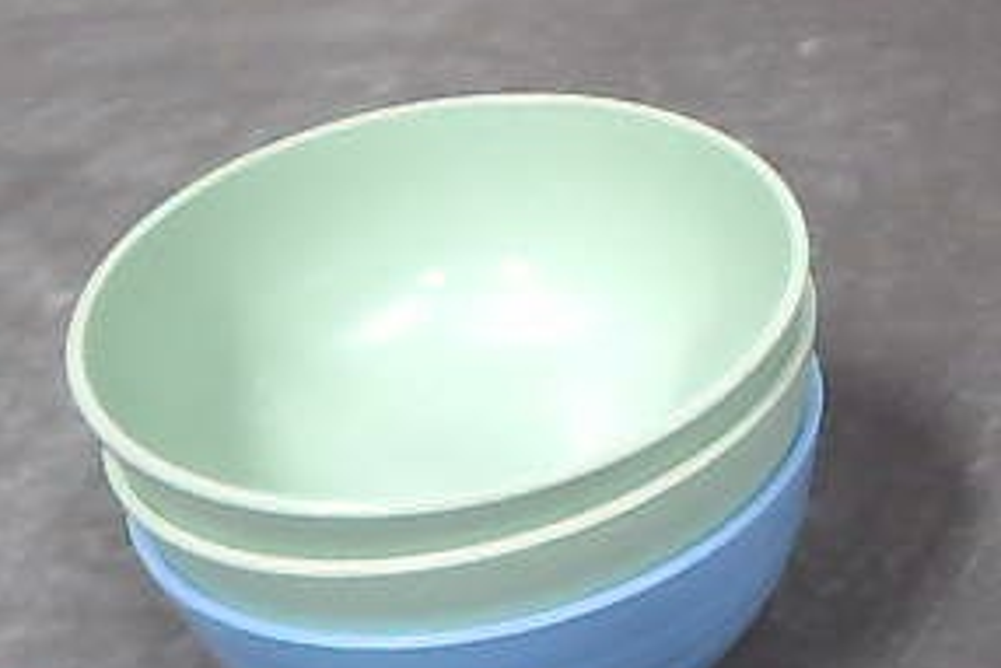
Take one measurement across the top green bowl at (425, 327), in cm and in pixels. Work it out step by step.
Actual size ≈ 12.9 cm
Opposite edges: (79, 408), (801, 237)
Size in the image = √((801 − 79)² + (408 − 237)²) = 742 px
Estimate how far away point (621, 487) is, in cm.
24.9
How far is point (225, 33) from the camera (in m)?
0.70
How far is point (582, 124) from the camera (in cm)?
33.6
